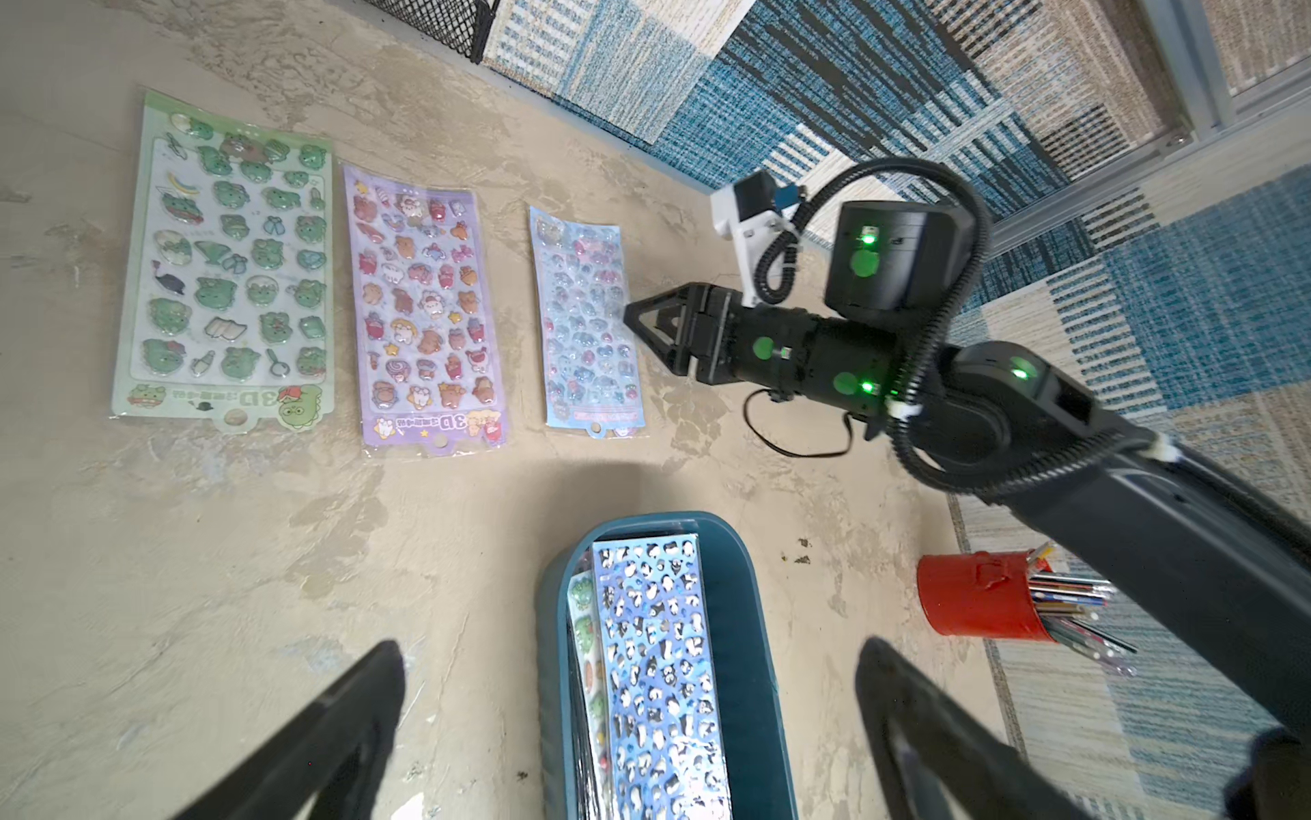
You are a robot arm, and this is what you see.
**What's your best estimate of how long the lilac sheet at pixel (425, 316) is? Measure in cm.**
Around 19.7 centimeters

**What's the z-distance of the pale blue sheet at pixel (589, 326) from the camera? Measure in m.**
Around 0.404 meters

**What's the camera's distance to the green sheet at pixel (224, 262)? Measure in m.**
Around 0.272 meters

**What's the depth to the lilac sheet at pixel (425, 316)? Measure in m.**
Around 0.330 meters

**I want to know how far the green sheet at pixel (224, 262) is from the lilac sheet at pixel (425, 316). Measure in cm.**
Around 11.2 centimeters

